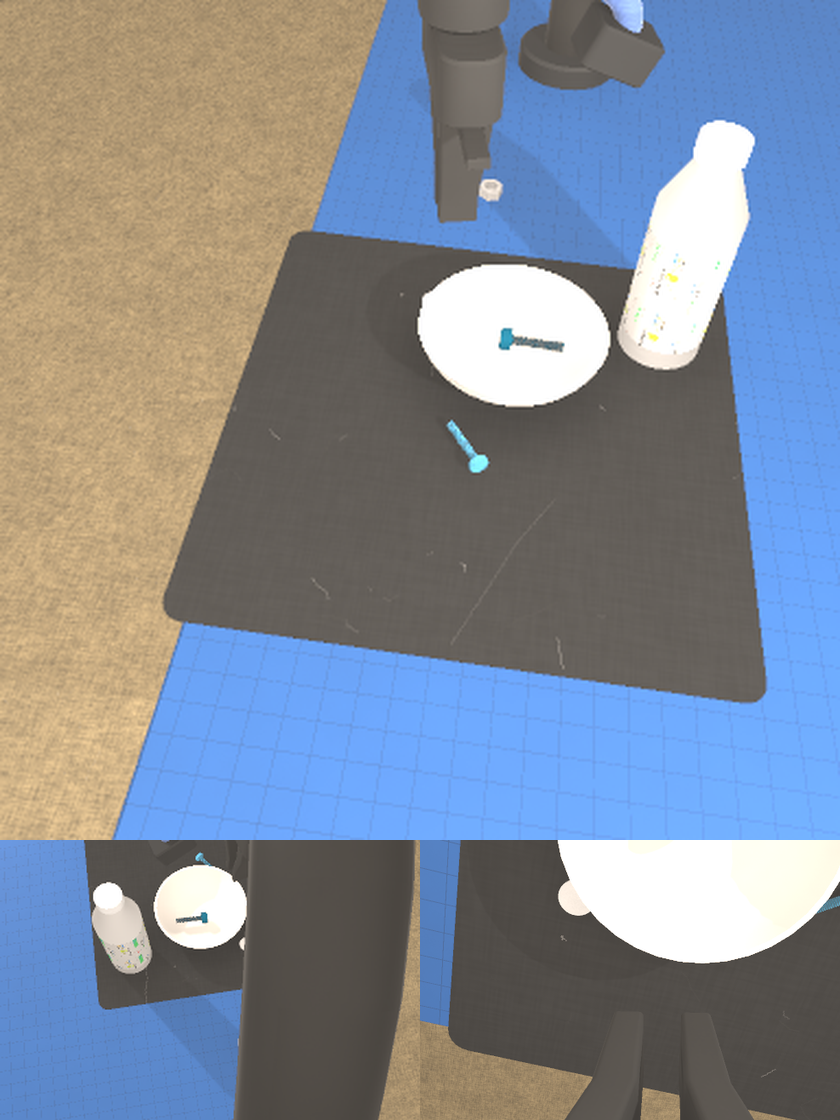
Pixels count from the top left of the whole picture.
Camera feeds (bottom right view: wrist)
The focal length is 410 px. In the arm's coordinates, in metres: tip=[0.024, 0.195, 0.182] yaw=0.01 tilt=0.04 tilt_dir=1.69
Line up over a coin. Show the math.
Coin: at (571, 901)
Spot straight below the gripper: (664, 907)
Error right in the picture ≈ -0.048 m
Error up in the picture ≈ -0.002 m
Picture right, in the arm's axes = (cos(yaw), sin(yaw)) = (cos(0.01), sin(0.01)) = (1.000, 0.010)
Picture up, in the arm's axes = (-sin(yaw), cos(yaw)) = (-0.010, 1.000)
Move = error right × picture right + error up × picture up = -0.048 × (1.000, 0.010) + (-0.002) × (-0.010, 1.000) = (-0.048, -0.002) m
New position = tip + move = (0.024, 0.195) + (-0.048, -0.002) = (-0.024, 0.193) m
Length of the move = √((-0.048)² + (-0.002)²) = 0.048 m
Already lined up (within 0.02 m)? 0.048 ≥ 0.02, so no
